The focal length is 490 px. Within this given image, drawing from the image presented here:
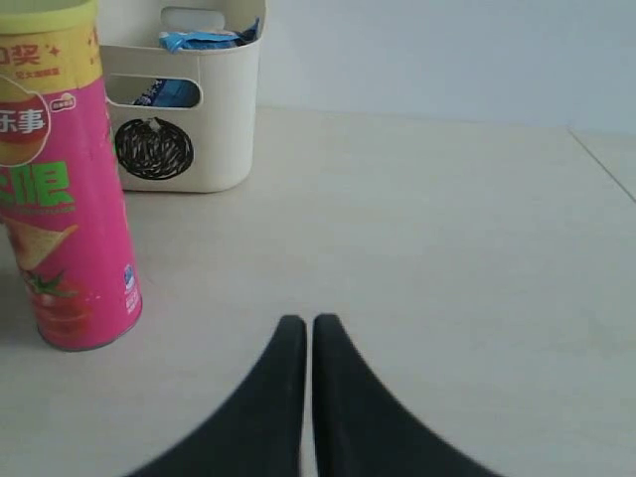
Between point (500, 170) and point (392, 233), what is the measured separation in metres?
0.192

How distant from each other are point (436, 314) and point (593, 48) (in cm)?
43.7

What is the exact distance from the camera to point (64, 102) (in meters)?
0.237

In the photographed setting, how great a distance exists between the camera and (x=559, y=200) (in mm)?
520

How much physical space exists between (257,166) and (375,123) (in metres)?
0.191

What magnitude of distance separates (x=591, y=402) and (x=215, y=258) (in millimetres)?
288

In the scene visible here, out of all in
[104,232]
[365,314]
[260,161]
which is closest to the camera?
[104,232]

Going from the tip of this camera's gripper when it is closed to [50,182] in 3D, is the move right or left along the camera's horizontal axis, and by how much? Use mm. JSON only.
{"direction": "left", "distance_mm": 133}

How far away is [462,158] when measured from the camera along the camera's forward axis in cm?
58.1

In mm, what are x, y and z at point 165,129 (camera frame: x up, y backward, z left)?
(77, -427, 131)

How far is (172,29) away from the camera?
60.2 centimetres

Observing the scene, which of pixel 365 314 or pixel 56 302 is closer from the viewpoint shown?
pixel 56 302

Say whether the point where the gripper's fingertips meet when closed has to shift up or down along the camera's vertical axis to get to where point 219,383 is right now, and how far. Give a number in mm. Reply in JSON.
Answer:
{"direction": "down", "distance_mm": 72}

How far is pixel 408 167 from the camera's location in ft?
1.816

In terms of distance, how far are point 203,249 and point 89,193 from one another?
0.494 feet

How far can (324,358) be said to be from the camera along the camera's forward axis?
9.4 centimetres

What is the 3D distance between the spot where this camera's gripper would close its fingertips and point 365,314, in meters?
0.253

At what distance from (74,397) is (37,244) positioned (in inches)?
3.79

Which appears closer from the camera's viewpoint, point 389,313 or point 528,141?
point 389,313

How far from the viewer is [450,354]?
343 millimetres

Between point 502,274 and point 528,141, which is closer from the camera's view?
point 502,274

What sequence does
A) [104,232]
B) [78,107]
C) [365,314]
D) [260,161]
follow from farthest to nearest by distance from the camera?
1. [260,161]
2. [365,314]
3. [104,232]
4. [78,107]

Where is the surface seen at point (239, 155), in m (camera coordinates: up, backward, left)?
(0.060, -0.469, 0.074)

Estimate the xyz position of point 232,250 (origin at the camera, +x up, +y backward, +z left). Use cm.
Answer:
(-2.8, -41.4, 7.2)

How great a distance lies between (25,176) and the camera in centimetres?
24.2

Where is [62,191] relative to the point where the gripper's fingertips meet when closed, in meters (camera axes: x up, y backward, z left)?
(0.045, -0.133, 0.130)

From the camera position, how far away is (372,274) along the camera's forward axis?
1.322 ft
